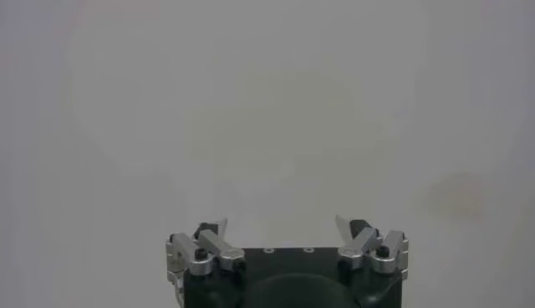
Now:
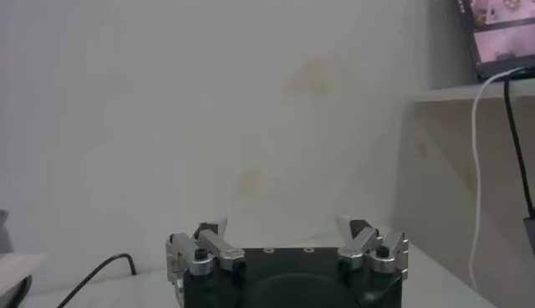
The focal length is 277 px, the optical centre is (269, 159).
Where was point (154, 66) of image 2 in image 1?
[258, 160]
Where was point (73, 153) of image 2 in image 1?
[160, 243]
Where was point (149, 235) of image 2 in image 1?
out of view
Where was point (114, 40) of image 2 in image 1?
[221, 129]
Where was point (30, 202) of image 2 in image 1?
[112, 286]
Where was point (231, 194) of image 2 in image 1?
out of view
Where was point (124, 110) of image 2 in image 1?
[218, 204]
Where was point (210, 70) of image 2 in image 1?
[322, 171]
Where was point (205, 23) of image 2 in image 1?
[323, 115]
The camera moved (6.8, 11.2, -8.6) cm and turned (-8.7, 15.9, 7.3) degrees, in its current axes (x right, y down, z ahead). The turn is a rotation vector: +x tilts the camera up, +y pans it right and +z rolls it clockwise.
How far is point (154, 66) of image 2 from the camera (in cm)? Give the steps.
In image 1: (258, 160)
Lens distortion: small
Corrected for the turn = (258, 160) rotated by (8.7, -15.9, -7.3) degrees = (175, 123)
Parallax in y = 123 - 66 = 57 px
Pixels from centre = 123 - 159 = -36 px
Depth = (focal length * move down - pixels from centre * move ahead) / parallax = (277 * 11.2 - (-36) * (-8.6)) / 57 = (3102.4 - 309.6) / 57 = 2792.8 / 57 = 49.0 cm
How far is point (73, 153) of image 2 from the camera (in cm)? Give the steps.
In image 1: (160, 243)
Lens distortion: small
Corrected for the turn = (160, 243) rotated by (8.7, -15.9, -7.3) degrees = (76, 228)
Parallax in y = 228 - 153 = 75 px
Pixels from centre = 228 - 159 = 69 px
Depth = (focal length * move down - pixels from centre * move ahead) / parallax = (277 * 11.2 - 69 * (-8.6)) / 75 = (3102.4 - (-593.4)) / 75 = 3695.8 / 75 = 49.3 cm
